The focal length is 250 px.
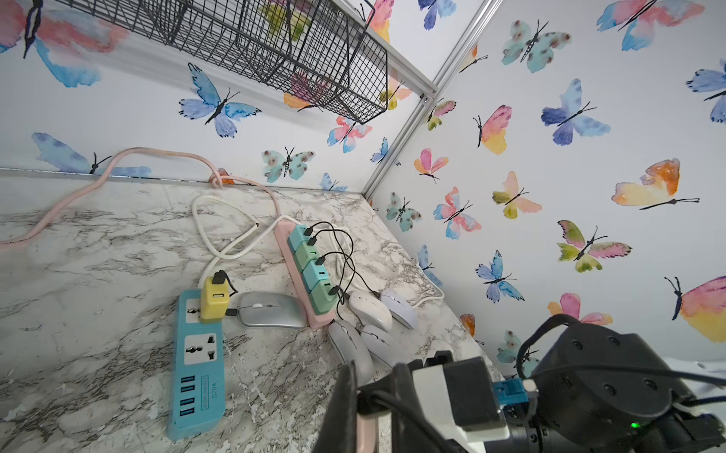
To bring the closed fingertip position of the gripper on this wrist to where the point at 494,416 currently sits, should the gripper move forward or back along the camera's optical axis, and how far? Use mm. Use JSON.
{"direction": "forward", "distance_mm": 36}

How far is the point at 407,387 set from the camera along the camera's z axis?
0.262 feet

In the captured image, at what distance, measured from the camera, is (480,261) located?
77.0 centimetres

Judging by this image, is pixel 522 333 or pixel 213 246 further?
pixel 522 333

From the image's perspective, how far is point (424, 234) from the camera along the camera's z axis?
88.1cm

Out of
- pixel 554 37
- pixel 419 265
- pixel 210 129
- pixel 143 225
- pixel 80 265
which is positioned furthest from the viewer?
pixel 419 265

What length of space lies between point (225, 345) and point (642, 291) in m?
0.832

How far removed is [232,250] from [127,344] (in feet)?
0.640

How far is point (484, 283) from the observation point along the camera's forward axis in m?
0.766

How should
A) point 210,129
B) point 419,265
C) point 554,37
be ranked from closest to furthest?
1. point 210,129
2. point 554,37
3. point 419,265

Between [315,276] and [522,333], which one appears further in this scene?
[522,333]

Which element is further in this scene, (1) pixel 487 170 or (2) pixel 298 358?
(1) pixel 487 170

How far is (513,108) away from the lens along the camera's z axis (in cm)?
69.3

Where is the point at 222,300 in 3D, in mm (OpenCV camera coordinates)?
(-182, 82, 320)

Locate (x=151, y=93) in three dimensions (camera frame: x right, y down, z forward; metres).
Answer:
(-0.344, -0.206, 0.407)

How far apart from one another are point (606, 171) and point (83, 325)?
0.950 meters

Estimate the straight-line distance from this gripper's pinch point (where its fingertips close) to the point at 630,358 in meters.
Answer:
0.192

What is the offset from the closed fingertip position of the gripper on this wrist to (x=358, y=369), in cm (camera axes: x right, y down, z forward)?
(-1.4, 16.9, 33.4)

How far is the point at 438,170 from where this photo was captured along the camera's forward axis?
83.6 centimetres

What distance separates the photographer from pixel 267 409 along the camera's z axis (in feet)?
1.104

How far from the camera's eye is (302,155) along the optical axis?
68.8 centimetres

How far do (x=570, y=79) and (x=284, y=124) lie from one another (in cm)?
69.3

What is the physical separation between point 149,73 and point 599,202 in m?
0.916

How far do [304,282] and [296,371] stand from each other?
0.140 metres

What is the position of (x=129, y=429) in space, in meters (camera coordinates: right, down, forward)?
(-0.241, 0.189, 0.258)

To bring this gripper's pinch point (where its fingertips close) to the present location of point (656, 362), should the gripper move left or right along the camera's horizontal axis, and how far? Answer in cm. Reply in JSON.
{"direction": "right", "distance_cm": 19.0}

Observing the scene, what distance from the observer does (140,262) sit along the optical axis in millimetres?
367
